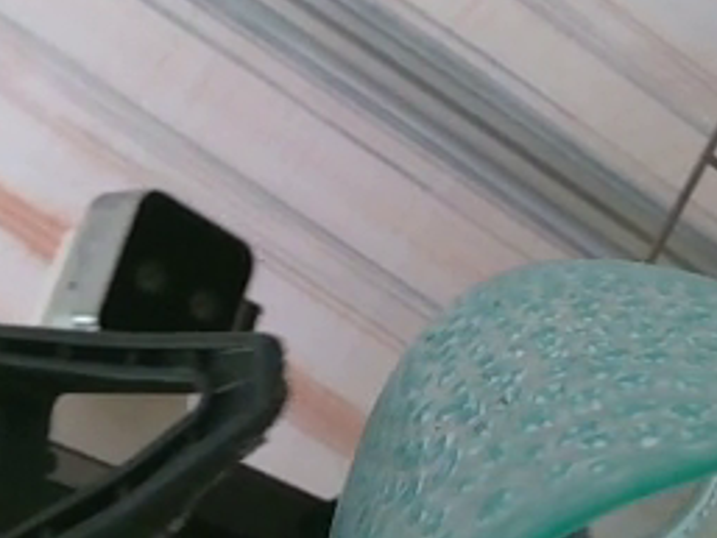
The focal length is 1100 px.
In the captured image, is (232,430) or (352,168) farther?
(352,168)

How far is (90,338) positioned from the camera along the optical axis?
19.8cm

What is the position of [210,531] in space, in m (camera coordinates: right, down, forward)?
(-0.035, 0.061, 0.252)

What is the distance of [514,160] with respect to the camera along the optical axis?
86.5 centimetres

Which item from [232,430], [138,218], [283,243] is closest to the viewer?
[232,430]

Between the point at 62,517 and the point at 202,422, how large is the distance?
2.9 cm

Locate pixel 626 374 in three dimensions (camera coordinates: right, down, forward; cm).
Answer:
(2.3, 0.9, 9.6)

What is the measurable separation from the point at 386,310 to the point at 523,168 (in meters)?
0.154

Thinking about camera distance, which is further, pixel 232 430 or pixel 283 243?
pixel 283 243

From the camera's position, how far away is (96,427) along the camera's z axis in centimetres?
21.1

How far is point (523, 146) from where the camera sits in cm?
85.9

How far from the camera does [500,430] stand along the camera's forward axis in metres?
0.095

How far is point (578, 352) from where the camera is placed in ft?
0.349

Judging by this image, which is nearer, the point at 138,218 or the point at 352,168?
the point at 138,218

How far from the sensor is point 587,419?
0.089 metres

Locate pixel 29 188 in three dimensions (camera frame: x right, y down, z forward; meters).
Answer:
(-0.244, -0.060, 0.806)

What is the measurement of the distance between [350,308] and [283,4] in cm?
23.7

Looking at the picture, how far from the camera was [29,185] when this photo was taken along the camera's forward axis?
0.806 m

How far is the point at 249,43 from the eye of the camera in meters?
0.853

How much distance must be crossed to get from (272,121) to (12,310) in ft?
0.795

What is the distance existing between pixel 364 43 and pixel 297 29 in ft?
0.173

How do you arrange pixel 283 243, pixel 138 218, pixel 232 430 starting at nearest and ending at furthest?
pixel 232 430, pixel 138 218, pixel 283 243
